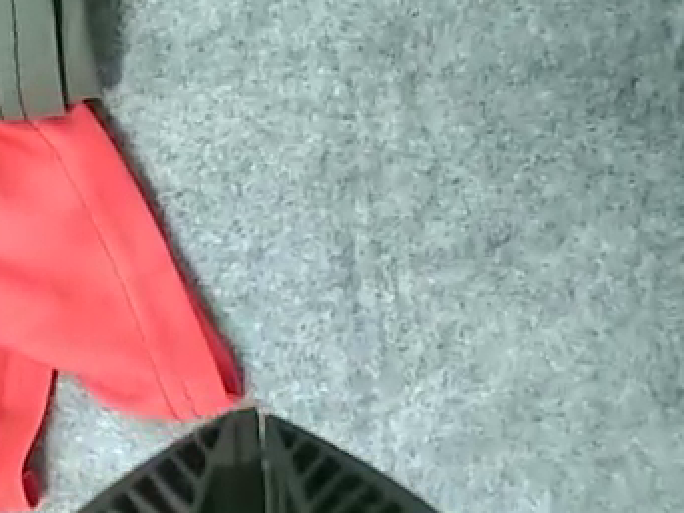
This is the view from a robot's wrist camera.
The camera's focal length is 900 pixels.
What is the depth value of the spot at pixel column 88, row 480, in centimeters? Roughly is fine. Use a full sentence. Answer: Along the camera's viewing axis, the spot at pixel column 88, row 480 is 28 cm out.
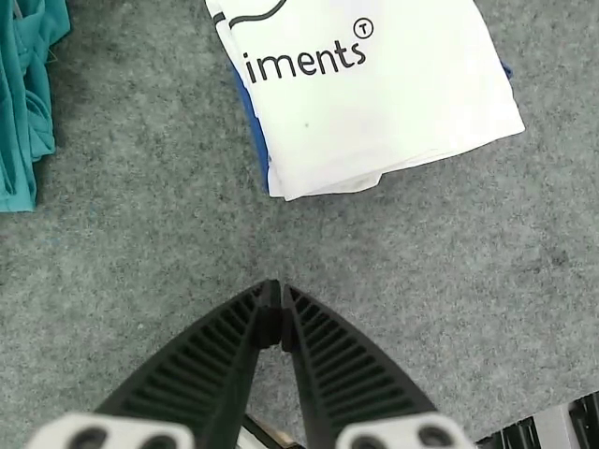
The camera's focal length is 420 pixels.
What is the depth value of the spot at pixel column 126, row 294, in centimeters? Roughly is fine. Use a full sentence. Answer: Along the camera's viewing axis, the spot at pixel column 126, row 294 is 25 cm out.
